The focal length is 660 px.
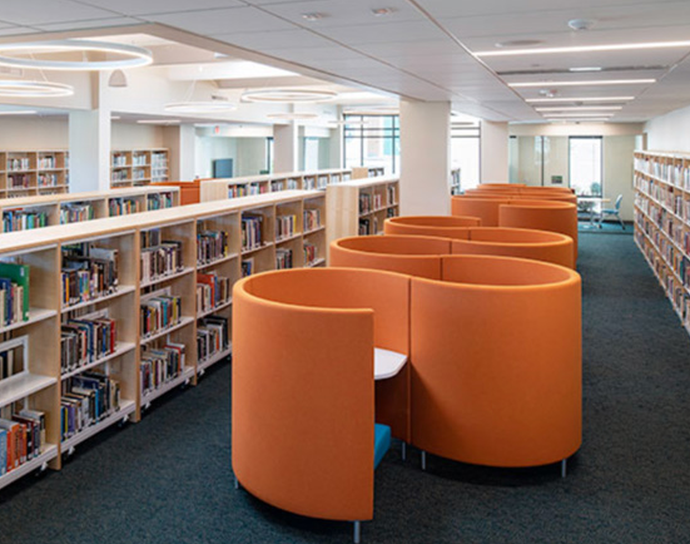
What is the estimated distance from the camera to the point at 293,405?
3.47 metres

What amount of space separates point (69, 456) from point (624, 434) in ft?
12.8

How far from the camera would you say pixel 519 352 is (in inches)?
153

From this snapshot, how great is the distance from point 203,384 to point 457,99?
253 inches

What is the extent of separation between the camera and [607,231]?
1852 cm

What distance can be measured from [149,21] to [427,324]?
8.62ft

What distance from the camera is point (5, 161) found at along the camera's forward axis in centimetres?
1431

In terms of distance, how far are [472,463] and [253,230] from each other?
364 centimetres

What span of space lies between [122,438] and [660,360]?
515 centimetres

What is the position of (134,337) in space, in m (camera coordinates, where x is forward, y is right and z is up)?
(4.93, -1.58, -0.49)

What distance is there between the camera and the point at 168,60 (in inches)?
405

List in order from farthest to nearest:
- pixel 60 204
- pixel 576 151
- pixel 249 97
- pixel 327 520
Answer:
pixel 576 151 → pixel 249 97 → pixel 60 204 → pixel 327 520

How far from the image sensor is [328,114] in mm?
22466

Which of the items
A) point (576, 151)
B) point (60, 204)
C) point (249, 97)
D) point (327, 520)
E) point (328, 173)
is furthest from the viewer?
point (576, 151)

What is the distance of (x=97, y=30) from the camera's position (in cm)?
443

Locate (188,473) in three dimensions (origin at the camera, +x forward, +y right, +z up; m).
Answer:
(4.20, -1.00, -1.28)

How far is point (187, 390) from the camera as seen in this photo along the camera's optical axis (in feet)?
18.6

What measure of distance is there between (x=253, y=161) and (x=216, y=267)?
2004cm

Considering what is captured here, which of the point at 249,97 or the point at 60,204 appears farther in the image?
the point at 249,97

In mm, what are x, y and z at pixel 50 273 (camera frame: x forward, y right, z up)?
(4126, -1858, -12)

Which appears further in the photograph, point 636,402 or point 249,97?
point 249,97

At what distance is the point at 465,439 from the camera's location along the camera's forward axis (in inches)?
159

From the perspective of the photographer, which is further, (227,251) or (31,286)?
(227,251)
